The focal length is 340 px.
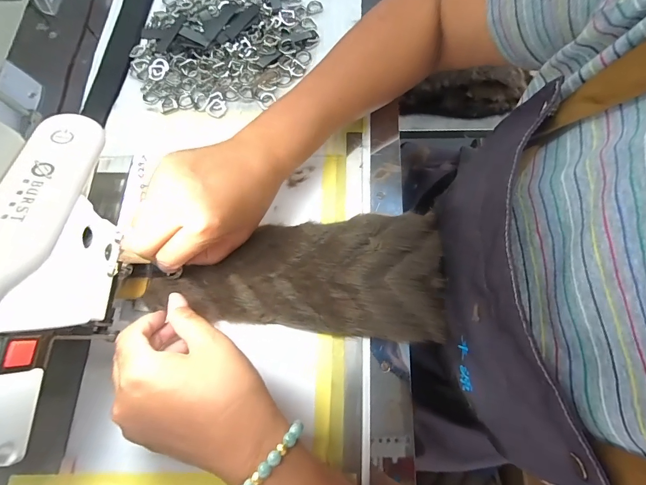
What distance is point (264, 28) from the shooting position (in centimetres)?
38.7

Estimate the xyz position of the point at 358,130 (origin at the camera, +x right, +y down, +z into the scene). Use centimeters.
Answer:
(3.9, -12.1, 35.8)

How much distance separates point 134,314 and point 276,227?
14.9 cm

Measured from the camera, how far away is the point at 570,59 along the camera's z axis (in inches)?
8.30

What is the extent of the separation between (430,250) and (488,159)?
0.102m

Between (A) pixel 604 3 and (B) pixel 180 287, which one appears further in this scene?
(B) pixel 180 287

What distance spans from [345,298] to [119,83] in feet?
1.141

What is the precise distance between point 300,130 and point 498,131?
16.0cm

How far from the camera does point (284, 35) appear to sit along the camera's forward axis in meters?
0.390

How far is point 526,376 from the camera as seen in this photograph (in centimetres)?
19.6

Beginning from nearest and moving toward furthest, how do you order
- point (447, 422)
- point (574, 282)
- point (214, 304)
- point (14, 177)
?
point (14, 177)
point (574, 282)
point (214, 304)
point (447, 422)

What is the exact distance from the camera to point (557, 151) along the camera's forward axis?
0.202 meters

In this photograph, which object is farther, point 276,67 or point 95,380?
point 276,67

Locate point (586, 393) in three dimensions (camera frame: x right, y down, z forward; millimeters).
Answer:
(139, 79, 175)

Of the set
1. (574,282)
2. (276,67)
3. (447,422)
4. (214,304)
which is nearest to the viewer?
(574,282)

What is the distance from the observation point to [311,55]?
0.389 meters

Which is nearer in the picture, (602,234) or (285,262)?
(602,234)

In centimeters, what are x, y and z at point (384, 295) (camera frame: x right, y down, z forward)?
(5.6, 4.6, 30.2)

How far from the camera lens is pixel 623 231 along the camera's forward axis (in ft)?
0.542

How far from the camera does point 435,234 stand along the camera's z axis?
1.050ft

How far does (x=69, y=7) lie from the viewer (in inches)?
16.87

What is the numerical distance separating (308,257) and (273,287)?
41mm
